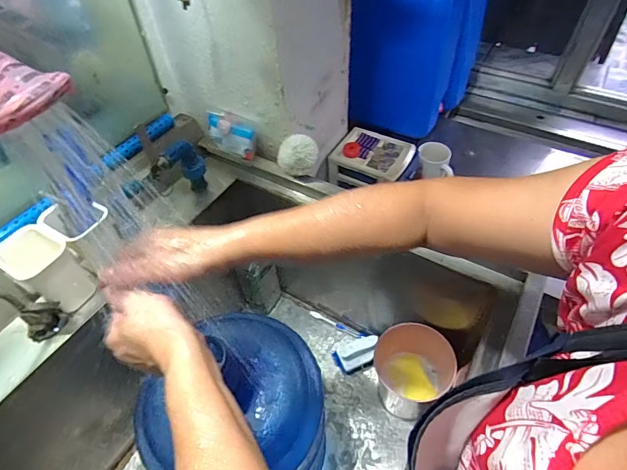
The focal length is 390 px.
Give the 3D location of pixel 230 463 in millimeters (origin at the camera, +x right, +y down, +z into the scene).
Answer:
(-59, 163, 280)

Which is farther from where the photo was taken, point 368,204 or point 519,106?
point 519,106

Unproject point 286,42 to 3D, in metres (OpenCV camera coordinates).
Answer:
(-0.044, -0.316, 0.646)

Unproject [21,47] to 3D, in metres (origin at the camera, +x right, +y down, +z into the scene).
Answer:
(-1.155, -0.739, 1.551)

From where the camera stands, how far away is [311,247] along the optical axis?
397 millimetres

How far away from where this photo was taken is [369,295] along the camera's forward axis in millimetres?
982

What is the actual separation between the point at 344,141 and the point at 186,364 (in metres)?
0.704

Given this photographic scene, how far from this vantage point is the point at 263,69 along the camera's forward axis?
0.639 m

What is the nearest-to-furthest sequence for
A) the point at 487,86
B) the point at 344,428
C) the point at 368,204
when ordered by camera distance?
1. the point at 368,204
2. the point at 344,428
3. the point at 487,86

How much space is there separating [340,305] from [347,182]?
30.9 cm

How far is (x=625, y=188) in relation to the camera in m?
0.238

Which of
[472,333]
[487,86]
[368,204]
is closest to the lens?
[368,204]

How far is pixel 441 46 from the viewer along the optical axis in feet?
3.483

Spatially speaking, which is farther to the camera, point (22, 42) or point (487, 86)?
point (22, 42)

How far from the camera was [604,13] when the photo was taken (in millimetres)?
1032

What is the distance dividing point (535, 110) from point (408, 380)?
36.52 inches

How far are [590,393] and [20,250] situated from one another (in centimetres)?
63.6

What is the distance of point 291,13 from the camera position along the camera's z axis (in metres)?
0.648

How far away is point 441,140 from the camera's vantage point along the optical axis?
3.832ft

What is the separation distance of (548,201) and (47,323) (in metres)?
0.645

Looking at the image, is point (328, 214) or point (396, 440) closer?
point (328, 214)

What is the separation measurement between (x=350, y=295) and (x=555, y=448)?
2.523 feet

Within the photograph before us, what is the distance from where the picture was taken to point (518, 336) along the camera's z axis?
507 mm
